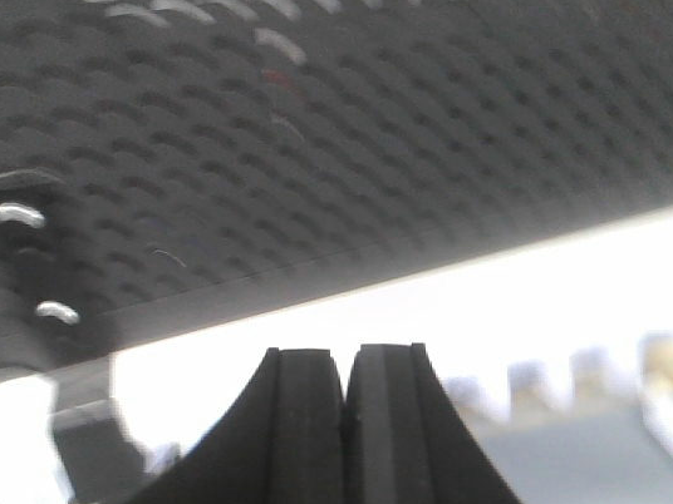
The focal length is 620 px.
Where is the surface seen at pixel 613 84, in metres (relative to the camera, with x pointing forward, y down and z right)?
(0.283, -0.077, 0.127)

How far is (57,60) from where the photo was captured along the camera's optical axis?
8.93 inches

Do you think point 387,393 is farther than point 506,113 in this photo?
No

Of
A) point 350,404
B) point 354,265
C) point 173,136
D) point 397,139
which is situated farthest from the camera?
point 354,265

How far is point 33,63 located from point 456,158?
0.580ft

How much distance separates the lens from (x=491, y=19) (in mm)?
257

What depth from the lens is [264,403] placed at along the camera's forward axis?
0.091 meters

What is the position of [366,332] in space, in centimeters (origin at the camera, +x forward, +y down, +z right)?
(30.9, 4.0, 1.5)

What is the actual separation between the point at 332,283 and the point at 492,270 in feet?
0.272

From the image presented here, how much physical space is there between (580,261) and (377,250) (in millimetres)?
110

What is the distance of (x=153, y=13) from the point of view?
0.227 m

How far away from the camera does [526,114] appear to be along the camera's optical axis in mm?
280

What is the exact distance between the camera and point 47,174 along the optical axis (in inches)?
9.64

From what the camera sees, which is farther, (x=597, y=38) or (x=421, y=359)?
(x=597, y=38)

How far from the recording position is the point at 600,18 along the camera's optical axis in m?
0.267

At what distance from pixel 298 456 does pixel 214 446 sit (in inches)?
0.43

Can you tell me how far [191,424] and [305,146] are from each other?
0.135m

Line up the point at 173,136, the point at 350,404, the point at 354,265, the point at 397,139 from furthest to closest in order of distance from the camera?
1. the point at 354,265
2. the point at 397,139
3. the point at 173,136
4. the point at 350,404

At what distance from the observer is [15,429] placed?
0.275m

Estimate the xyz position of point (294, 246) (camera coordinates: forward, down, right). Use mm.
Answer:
(286, -3, -19)

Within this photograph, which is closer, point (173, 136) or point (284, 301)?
point (173, 136)

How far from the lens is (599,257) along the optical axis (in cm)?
32.3
